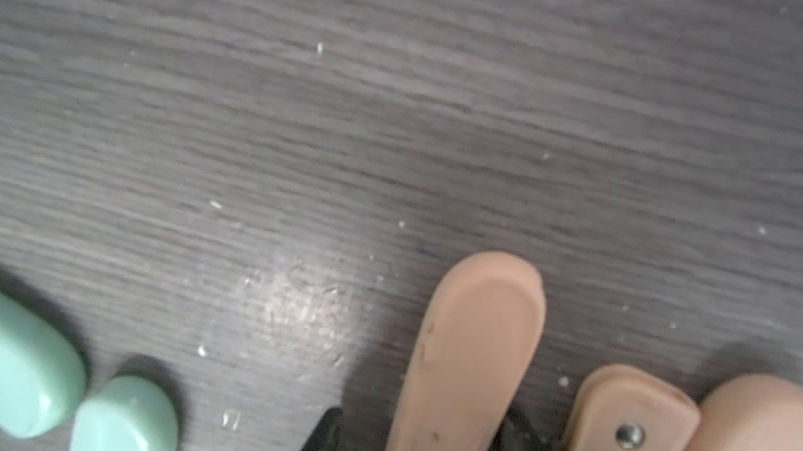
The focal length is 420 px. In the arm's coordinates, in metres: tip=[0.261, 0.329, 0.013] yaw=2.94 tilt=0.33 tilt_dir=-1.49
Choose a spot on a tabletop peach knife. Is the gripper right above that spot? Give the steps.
Tabletop peach knife: pixel (468, 344)
Where the gripper would land: (436, 427)
Error right in the image ≈ 0.007 m
Error up in the image ≈ 0.027 m
Image right, in the arm's axes = (cos(yaw), sin(yaw)) = (cos(2.94), sin(2.94)) = (-0.980, 0.200)
Image up, in the arm's axes = (-sin(yaw), cos(yaw)) = (-0.200, -0.980)
Move = error right × image right + error up × image up = 0.007 × (-0.980, 0.200) + 0.027 × (-0.200, -0.980) = (-0.012, -0.025) m
New position = tip + move = (0.261, 0.329) + (-0.012, -0.025) = (0.249, 0.304) m
Distance to move = √((-0.012)² + (-0.025)²) = 0.028 m
Lined up (within 0.02 m)? 0.028 ≥ 0.02, so no
